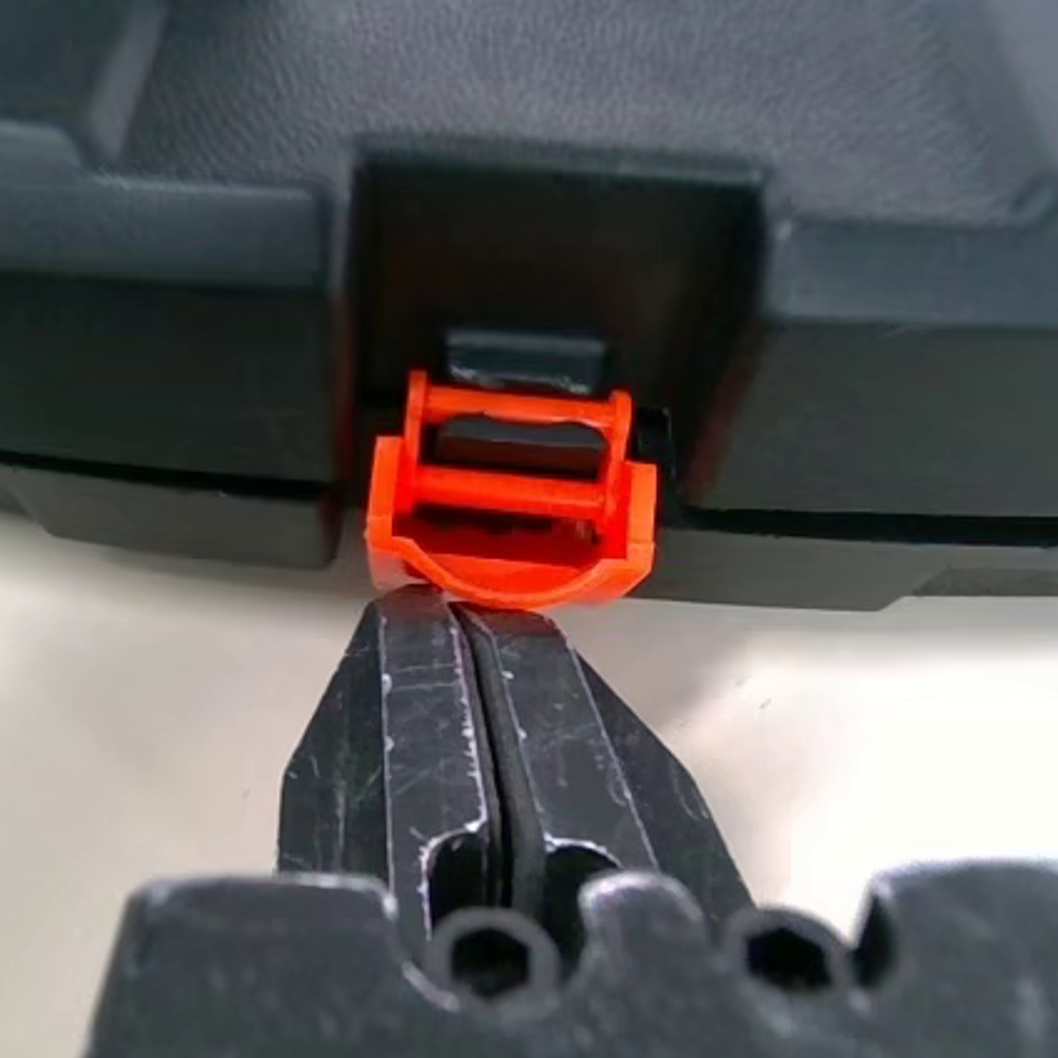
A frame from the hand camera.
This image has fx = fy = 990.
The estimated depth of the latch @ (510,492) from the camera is 9.8 centimetres.
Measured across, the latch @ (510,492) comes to 2.9 centimetres.
